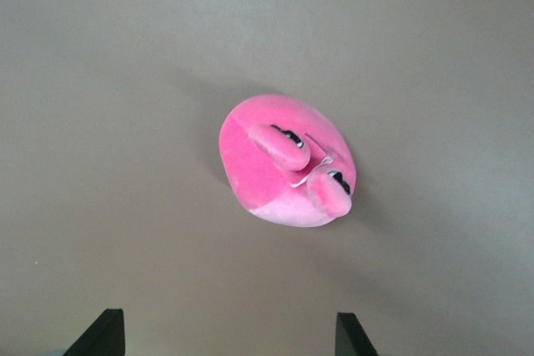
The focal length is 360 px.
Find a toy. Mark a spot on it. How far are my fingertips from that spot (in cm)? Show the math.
Where the fingertips would meet: at (230, 334), depth ~ 16.4 cm
Toy: at (286, 157), depth ~ 33.2 cm
Forward = object depth - fingertip depth = 33.2 - 16.4 = 16.8 cm
Right of the fingertips ~ 4.1 cm
Down from the fingertips ~ -10.0 cm
Straight-line distance = sqrt(forward**2 + right**2 + down**2) = sqrt(16.8**2 + 4.1**2 + (-10.0)**2) = 20.0 cm
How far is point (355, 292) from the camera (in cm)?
55.3
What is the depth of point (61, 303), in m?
0.653
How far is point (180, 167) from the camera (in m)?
0.546
